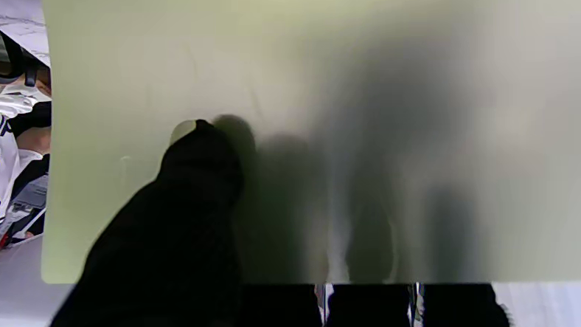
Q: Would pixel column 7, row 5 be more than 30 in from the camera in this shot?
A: no
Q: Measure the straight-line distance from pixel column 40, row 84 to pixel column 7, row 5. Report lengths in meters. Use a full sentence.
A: The segment joining pixel column 40, row 84 and pixel column 7, row 5 has a length of 0.74 m.
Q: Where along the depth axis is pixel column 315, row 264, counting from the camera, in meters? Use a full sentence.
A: The camera is separated from pixel column 315, row 264 by 0.12 m.
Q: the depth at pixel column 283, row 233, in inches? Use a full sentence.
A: From where the picture was taken, pixel column 283, row 233 is about 5 in away.
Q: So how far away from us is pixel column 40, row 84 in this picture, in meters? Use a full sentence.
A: Along the camera's viewing axis, pixel column 40, row 84 is 1.00 m out.
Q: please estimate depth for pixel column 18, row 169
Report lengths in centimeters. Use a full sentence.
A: Looking through the camera, pixel column 18, row 169 is about 126 cm away.
